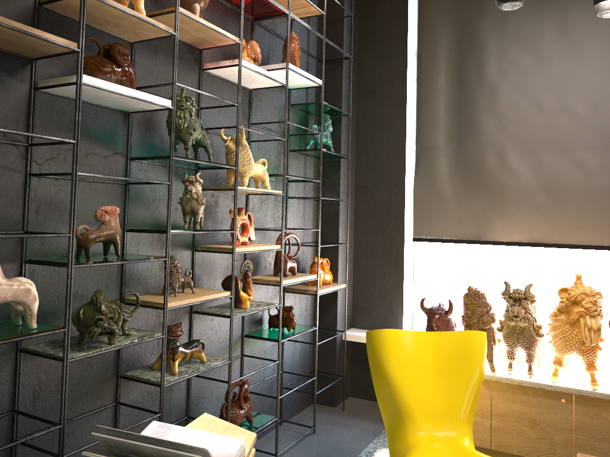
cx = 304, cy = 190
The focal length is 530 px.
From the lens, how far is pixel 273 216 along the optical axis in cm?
363

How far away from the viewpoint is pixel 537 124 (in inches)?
149

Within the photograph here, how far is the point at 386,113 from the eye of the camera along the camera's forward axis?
434 cm

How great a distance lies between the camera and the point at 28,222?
203 centimetres

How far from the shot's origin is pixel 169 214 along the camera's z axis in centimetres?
234

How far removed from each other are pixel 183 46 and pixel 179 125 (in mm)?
566

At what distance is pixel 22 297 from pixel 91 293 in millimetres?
518

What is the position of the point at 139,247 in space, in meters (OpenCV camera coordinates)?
(-0.80, 0.27, 2.54)

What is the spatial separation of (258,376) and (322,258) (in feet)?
3.13

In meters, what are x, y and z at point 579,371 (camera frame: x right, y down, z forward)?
(1.78, 1.17, 3.41)

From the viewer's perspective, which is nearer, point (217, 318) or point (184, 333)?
point (184, 333)

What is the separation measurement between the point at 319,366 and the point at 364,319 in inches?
20.8

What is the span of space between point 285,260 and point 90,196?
1.43 meters

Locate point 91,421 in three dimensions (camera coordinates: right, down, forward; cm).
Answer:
(-93, 101, 230)

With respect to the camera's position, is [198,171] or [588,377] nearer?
[198,171]

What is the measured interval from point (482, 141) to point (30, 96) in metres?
3.05

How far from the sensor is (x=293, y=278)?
3.38 m

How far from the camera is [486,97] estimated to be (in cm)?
394

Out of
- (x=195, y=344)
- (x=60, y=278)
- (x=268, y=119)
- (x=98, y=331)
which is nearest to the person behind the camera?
(x=98, y=331)

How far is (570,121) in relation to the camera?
370cm

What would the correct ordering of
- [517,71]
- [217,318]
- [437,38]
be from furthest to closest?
[437,38]
[517,71]
[217,318]

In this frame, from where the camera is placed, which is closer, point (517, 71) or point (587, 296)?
point (587, 296)

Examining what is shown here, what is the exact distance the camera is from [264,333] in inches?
132
